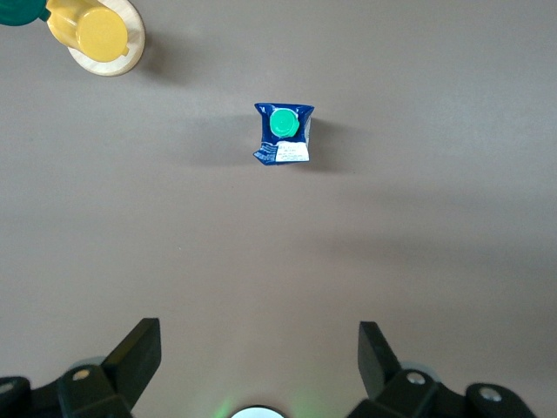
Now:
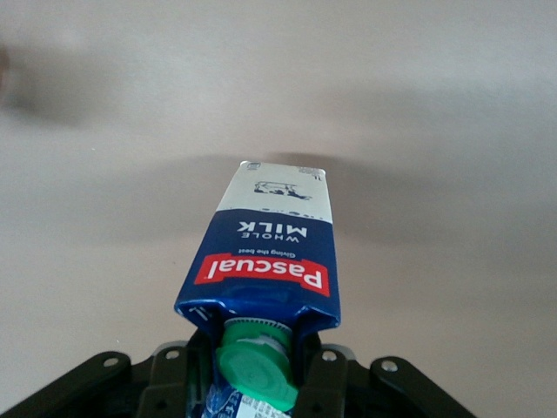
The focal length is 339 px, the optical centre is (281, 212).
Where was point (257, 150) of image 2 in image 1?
hidden
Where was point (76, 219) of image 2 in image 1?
[170, 150]
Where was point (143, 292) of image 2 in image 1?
[206, 209]
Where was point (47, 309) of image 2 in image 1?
[133, 218]
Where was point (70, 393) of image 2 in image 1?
on the gripper
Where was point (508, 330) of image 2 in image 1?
[468, 261]
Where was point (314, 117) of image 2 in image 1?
[339, 92]
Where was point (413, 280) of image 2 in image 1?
[400, 215]
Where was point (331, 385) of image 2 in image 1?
on the gripper
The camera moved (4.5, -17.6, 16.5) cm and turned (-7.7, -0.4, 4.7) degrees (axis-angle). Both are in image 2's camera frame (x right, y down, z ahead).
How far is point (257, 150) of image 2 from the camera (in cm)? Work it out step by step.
In image 1: hidden, so can't triangulate
Depth by eye: about 36.6 cm
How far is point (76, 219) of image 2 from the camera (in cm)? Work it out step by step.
In image 1: (170, 150)
Lens distortion: small
Without the rotation = (170, 150) rotated by (7.7, 0.4, -4.7) degrees = (162, 111)
Parallax in y = 111 - 219 = -108 px
Pixels from centre = 111 - 212 = -101 px
Depth = (focal length * move down - pixels from centre * move ahead) / parallax = (339 * (-17.6) - (-101) * 16.5) / (-108) = (-5966.4 - (-1666.5)) / (-108) = -4299.9 / (-108) = 39.8 cm
